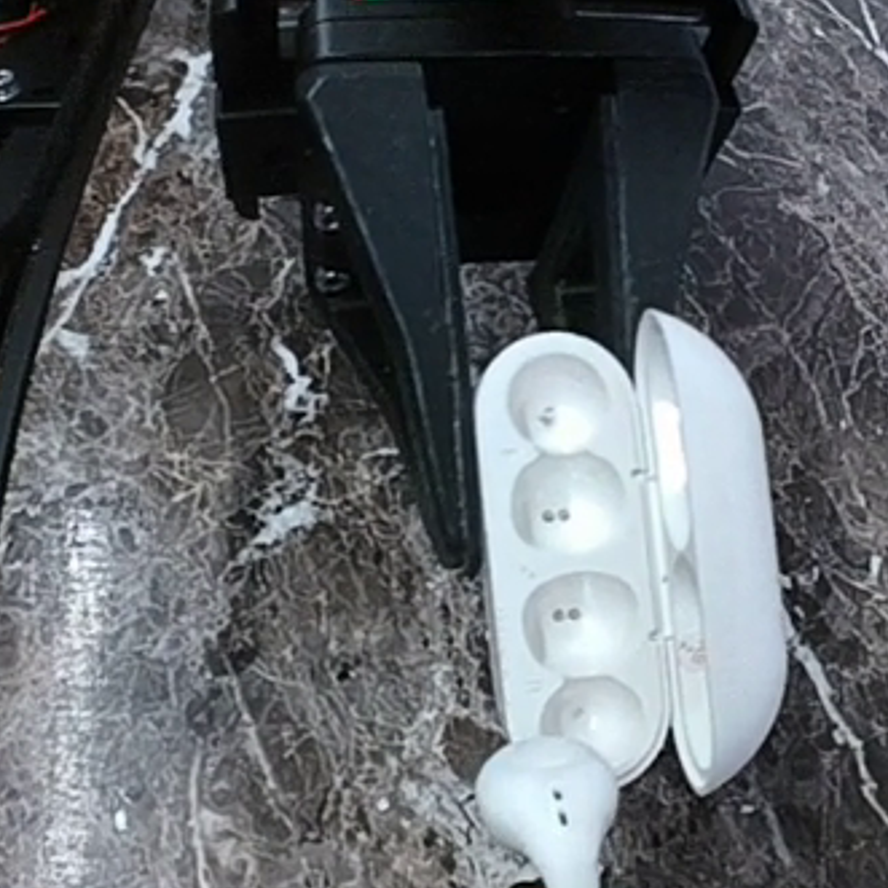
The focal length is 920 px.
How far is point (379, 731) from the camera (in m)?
0.215
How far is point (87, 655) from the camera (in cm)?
20.7
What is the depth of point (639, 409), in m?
0.131
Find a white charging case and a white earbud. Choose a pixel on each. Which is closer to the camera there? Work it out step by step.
White charging case: at (626, 489), depth ≈ 12.9 cm
White earbud: at (548, 792), depth ≈ 9.1 cm
Comparison: 9.1 < 12.9
Closer to the camera: white earbud
